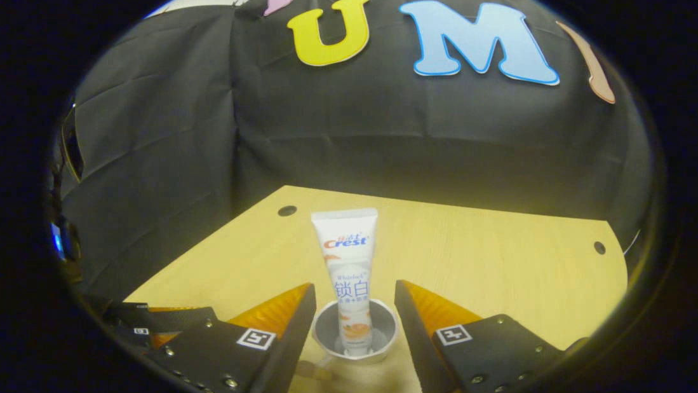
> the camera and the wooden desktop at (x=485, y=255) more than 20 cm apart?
yes
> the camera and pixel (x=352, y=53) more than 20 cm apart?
yes
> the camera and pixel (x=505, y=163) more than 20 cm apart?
yes
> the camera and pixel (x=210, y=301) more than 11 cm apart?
yes
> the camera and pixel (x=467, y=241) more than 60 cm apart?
no
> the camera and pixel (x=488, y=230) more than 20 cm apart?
yes
